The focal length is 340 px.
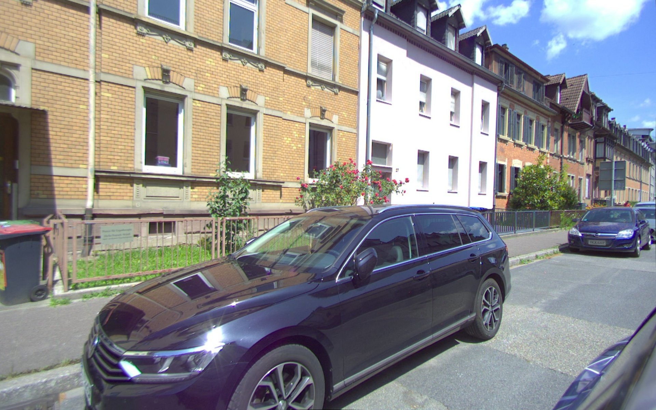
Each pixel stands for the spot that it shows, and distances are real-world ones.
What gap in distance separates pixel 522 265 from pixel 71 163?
10.4 m

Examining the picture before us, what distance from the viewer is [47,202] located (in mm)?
6725

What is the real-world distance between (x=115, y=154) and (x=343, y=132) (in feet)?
22.6

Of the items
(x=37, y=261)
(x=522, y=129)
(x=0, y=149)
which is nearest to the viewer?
(x=37, y=261)

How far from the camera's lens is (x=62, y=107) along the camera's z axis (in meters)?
6.84

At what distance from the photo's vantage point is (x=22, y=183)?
646 cm

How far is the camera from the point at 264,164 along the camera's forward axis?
963cm

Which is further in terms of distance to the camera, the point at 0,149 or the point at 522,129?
the point at 522,129

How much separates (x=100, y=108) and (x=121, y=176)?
4.71 ft

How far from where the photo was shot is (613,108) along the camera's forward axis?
116 ft

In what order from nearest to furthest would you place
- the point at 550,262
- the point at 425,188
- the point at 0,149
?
the point at 0,149 < the point at 550,262 < the point at 425,188

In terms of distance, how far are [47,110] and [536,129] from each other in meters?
25.5

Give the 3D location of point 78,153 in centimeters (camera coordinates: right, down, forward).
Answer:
(-507, -96, 702)

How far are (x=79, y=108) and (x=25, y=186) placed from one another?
178cm

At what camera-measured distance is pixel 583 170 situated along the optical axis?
96.7 feet

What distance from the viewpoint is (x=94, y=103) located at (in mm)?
7114

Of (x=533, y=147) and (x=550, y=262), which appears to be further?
(x=533, y=147)

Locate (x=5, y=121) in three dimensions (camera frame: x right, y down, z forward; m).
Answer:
(-6.03, -1.46, 6.44)

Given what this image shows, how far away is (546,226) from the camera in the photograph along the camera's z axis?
16115 millimetres

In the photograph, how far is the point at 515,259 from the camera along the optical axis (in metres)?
8.55

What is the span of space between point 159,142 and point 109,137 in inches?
227

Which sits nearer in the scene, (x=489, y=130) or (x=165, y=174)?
(x=165, y=174)

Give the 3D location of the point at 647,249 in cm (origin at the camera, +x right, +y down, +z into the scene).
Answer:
(1094, 157, 1146)
